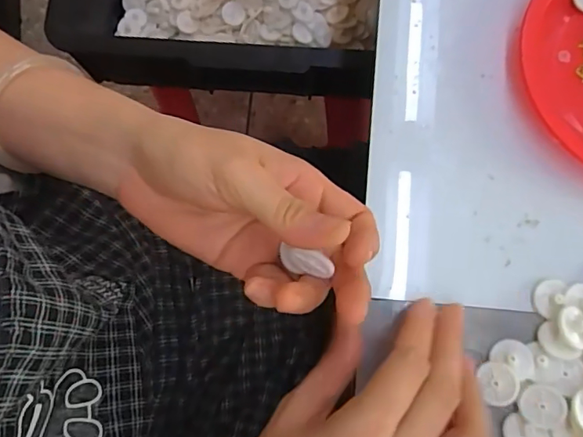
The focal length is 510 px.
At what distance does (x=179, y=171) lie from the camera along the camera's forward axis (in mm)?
224

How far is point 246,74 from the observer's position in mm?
415

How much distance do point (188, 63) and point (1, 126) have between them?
17.5 centimetres

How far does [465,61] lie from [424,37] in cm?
2.9

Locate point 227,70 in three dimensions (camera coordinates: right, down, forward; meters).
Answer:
(-0.052, -0.121, 0.413)

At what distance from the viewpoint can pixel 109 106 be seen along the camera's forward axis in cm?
25.7

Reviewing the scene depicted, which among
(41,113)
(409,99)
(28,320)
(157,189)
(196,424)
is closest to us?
(28,320)

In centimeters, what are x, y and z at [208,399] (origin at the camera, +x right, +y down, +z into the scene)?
(-6.3, 13.7, 38.7)

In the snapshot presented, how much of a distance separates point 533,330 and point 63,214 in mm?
288

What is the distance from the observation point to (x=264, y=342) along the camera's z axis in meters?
0.38

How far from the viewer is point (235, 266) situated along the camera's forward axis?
25.9 cm

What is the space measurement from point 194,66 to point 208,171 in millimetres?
227

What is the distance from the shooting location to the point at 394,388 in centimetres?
21.8

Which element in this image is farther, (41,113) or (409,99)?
(409,99)

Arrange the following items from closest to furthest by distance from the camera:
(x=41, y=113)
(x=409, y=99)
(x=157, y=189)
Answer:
(x=157, y=189) → (x=41, y=113) → (x=409, y=99)

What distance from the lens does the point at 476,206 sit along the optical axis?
0.929 feet

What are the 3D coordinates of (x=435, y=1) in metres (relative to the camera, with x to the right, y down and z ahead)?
(0.090, -0.135, 0.313)

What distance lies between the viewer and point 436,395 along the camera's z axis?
22.1 centimetres

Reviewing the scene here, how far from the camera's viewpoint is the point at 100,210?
334 mm

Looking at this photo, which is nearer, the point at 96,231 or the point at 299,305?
the point at 299,305

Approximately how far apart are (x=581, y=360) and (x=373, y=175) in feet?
0.48

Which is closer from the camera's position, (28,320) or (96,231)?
(28,320)

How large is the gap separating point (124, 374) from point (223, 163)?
155mm
